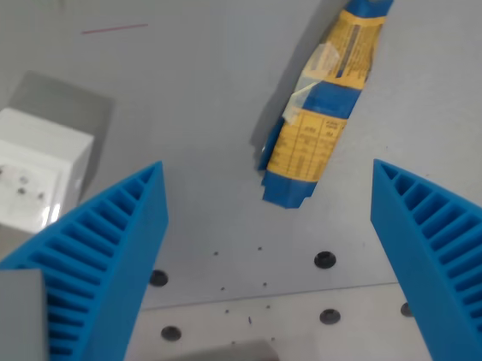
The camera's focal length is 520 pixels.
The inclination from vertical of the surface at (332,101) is 78 degrees.
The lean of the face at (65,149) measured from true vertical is 5 degrees.
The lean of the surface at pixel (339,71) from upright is 68 degrees.
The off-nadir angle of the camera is 26 degrees.
